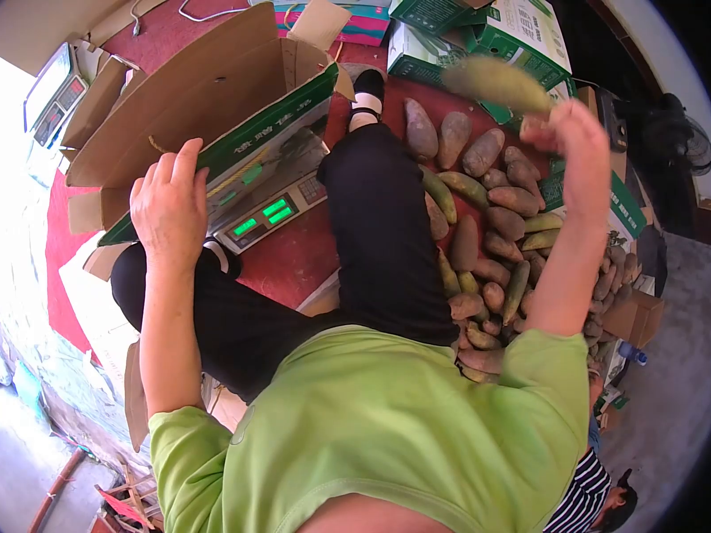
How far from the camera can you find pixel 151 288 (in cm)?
21.0

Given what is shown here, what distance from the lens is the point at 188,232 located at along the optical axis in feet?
0.684

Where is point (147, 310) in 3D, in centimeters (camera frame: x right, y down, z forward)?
(-20.7, 4.6, 21.3)

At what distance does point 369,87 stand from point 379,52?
0.192 metres

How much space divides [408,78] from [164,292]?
0.783m

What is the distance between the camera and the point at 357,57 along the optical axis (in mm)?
600

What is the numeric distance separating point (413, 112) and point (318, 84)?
1.563ft

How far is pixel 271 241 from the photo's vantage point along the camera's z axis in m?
0.664

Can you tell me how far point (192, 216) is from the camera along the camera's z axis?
20.6 centimetres

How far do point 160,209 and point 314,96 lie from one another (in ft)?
0.686

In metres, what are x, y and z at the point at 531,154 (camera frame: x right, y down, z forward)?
(0.541, -0.331, 0.648)

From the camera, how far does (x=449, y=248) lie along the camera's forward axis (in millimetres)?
748

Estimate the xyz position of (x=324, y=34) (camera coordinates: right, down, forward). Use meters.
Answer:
(-0.031, -0.314, 0.266)

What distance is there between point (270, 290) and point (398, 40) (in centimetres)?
74.4

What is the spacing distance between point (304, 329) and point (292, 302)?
318mm

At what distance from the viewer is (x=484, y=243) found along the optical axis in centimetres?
73.0

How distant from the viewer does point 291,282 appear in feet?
2.320

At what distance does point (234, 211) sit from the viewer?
53.1 cm
